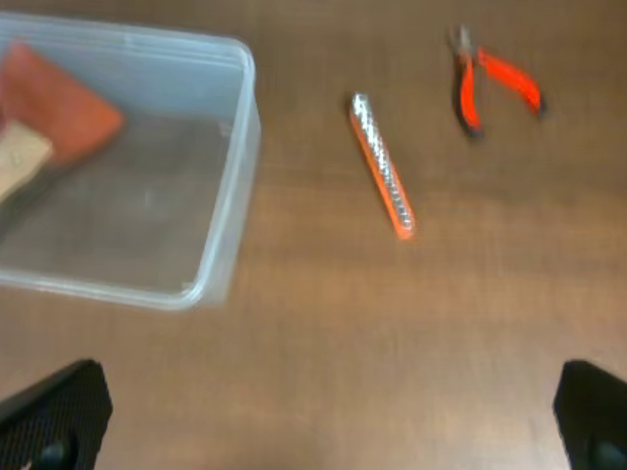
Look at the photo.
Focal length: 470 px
If the container at column 122, row 235 stays put, which way does the wooden handle go to reach it, right or left?
[a] right
[b] left
[a]

Starting from the container at column 122, row 235, which way in the image do you go to reach the wooden handle: up or down?
[a] up
[b] down
[a]

Would the fingertips move past the wooden handle with the gripper advancing 0.1 metres?
[a] No
[b] Yes
[a]

